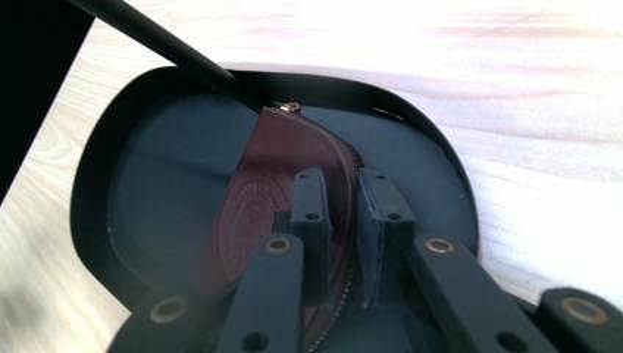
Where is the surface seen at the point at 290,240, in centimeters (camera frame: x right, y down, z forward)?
(-0.5, 1.5, 7.4)

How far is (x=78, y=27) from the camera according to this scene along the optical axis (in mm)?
439

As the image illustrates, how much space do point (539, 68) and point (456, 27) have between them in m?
0.046

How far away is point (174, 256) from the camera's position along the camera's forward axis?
215 millimetres

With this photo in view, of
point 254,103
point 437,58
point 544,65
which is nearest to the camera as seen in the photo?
point 544,65

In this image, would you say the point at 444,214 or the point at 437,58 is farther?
the point at 437,58

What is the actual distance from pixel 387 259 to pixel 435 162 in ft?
0.269

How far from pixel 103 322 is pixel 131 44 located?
27.2cm

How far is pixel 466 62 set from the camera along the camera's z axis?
15.5 cm

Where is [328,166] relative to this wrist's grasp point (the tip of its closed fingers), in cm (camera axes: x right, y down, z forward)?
(-0.1, -1.1, 2.9)

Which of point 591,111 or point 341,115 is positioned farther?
point 341,115

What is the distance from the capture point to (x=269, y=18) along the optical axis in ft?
0.778

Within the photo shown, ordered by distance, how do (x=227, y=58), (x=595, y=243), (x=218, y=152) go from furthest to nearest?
(x=227, y=58), (x=218, y=152), (x=595, y=243)

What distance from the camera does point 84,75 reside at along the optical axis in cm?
37.9

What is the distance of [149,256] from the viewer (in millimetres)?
229

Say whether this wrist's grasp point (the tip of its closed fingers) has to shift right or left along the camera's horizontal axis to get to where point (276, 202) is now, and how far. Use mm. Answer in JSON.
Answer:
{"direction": "left", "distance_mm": 25}

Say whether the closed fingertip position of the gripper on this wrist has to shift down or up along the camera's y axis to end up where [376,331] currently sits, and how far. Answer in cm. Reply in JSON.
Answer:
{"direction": "down", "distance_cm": 5.6}

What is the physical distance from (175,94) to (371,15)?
16.7 centimetres

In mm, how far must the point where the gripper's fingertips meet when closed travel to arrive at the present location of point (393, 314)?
55

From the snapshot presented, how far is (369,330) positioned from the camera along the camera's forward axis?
129 millimetres

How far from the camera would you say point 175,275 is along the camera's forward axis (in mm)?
210

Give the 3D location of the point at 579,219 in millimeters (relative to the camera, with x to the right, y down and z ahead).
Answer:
(99, 16, 117)

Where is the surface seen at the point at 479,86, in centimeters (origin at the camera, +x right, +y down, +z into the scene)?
(7.9, -4.2, 14.8)

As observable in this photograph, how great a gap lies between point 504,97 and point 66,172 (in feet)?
1.284

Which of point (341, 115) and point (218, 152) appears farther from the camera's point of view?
point (218, 152)

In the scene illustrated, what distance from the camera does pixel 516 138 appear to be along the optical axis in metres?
0.135
